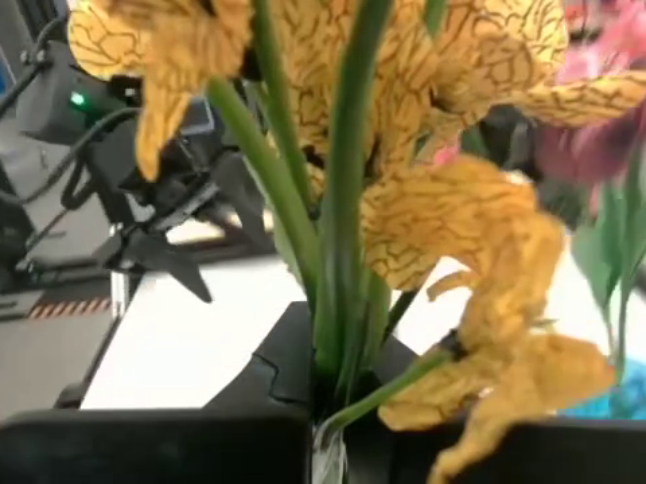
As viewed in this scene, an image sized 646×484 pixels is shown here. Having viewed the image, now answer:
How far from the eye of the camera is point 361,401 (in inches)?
2.91

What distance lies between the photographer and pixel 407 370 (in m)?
0.070

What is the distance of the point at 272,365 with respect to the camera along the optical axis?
0.070 meters

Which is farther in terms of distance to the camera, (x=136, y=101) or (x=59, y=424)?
(x=136, y=101)

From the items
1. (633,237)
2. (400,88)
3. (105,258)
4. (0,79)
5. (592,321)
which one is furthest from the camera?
(0,79)

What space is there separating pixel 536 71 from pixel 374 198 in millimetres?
33

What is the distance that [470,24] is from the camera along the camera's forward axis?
0.071m

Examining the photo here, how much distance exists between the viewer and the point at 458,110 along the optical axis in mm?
73

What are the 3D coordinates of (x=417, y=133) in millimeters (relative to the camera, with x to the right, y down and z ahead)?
(15, -17, 71)

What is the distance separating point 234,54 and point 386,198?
32 mm

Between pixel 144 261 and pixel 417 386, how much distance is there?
33.0 centimetres

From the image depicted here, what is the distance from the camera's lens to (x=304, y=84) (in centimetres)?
7.1

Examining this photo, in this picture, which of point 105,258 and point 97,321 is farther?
point 97,321

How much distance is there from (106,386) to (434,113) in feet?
1.935

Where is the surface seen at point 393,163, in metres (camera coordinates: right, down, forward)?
(0.011, -0.013, 0.071)

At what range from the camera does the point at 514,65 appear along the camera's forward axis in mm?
72

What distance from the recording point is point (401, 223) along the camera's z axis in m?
0.070

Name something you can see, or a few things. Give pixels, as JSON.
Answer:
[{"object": "bundled green stems", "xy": [329, 352]}]
